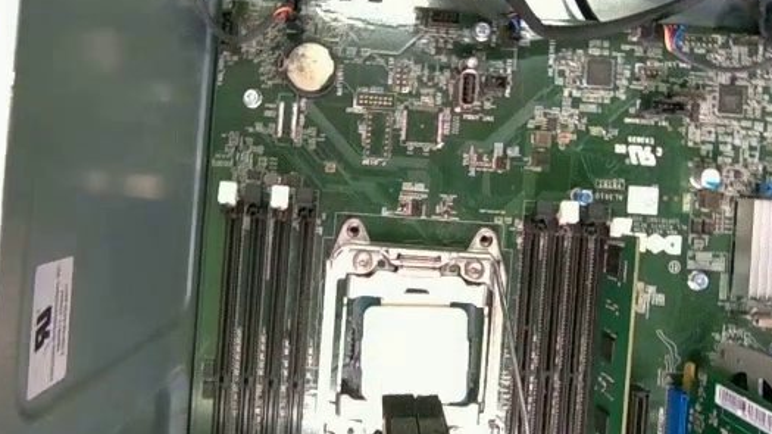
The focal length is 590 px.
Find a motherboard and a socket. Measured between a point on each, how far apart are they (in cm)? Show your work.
Motherboard: at (500, 134), depth ≈ 24.7 cm
Socket: at (415, 261), depth ≈ 23.9 cm
Difference across the image ≈ 6.4 cm
Depth difference = 24.7 - 23.9 = 0.8 cm
Straight-line distance = sqrt(difference across the image^2 + depth difference^2) = sqrt(6.4^2 + 0.8^2) = 6.4 cm
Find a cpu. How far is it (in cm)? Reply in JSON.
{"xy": [422, 352], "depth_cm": 23.7}
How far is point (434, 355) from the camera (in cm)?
23.7
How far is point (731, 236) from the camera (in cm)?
24.8
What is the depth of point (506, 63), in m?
0.248
